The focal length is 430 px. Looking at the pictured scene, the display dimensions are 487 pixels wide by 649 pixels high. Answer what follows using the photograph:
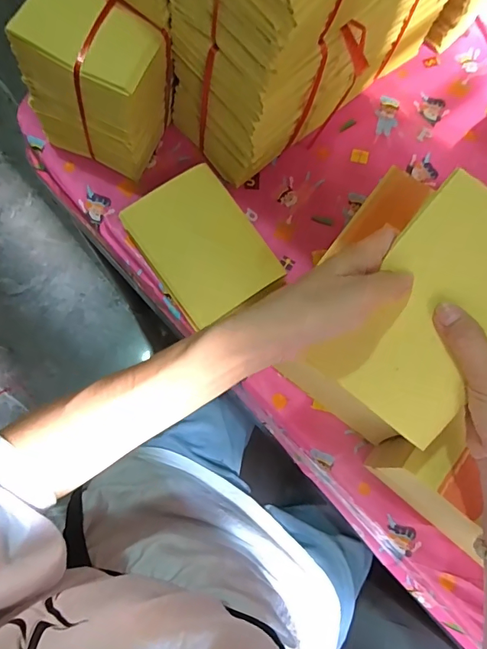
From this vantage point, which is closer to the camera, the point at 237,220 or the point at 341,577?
the point at 237,220

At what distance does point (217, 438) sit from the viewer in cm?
62.9

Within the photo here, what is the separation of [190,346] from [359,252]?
0.127 m

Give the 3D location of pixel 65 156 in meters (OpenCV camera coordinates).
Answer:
(-0.212, -0.199, 0.520)

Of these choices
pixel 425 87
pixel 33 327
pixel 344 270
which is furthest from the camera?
pixel 33 327

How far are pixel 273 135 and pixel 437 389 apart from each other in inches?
12.21

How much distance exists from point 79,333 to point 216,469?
768mm

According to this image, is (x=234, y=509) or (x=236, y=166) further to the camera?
(x=234, y=509)

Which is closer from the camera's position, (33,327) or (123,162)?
(123,162)

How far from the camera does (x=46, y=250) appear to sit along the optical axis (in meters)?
1.245

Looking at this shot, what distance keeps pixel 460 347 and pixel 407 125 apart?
1.329 ft

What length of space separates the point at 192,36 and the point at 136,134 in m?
0.104

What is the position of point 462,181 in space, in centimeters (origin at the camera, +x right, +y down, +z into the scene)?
(14.0, -9.1, 29.5)

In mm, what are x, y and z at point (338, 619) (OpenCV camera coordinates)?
(127, 394, 557)

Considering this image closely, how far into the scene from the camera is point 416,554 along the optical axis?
0.436 metres

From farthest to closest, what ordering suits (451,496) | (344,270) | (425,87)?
(425,87), (451,496), (344,270)

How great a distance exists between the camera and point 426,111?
0.597m

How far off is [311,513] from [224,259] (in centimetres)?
38.5

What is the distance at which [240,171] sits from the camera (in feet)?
1.651

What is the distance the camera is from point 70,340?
3.976 feet

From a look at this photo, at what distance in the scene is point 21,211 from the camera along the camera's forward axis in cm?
127.0

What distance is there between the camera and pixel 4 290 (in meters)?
1.210

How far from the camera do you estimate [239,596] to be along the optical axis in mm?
431
